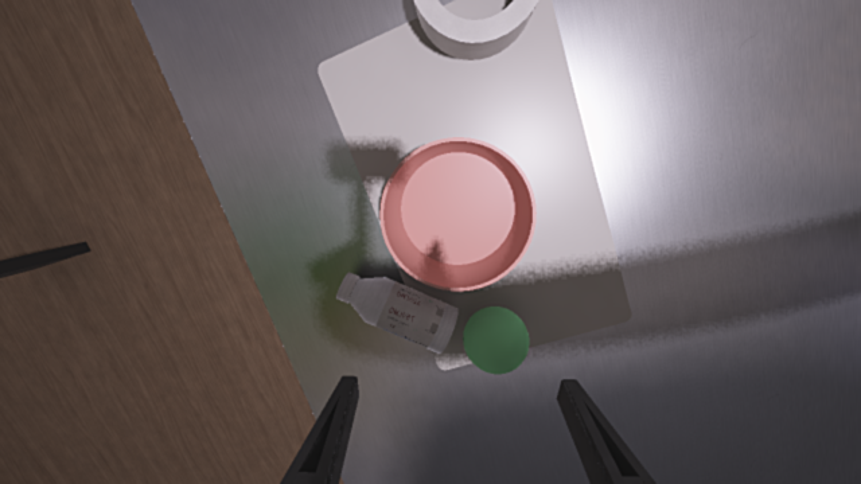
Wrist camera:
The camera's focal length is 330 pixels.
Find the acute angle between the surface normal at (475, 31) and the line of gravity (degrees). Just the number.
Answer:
0
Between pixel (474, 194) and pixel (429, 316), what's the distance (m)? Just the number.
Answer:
0.13
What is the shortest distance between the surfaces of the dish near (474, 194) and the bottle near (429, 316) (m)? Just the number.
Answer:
0.03
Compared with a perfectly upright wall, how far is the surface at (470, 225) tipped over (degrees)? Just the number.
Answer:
90
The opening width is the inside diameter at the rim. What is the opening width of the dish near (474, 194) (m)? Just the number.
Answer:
0.13
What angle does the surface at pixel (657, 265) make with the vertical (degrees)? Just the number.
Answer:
90
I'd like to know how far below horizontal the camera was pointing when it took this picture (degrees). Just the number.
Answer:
75
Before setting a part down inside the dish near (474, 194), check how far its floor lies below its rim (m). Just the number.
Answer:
0.04
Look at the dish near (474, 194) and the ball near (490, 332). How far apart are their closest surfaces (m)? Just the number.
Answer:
0.03
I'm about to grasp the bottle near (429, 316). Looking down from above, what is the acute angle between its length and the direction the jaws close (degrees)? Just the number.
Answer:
22
